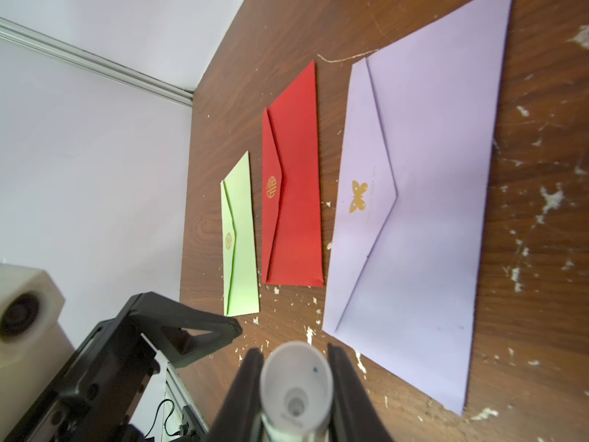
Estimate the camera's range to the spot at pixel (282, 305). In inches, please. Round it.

12 in.

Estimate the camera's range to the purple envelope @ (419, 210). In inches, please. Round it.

7 in.

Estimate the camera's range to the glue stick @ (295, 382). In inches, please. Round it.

3 in.

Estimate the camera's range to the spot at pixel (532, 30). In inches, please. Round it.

6 in.

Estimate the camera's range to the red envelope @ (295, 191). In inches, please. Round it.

12 in.

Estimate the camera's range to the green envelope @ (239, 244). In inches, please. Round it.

16 in.

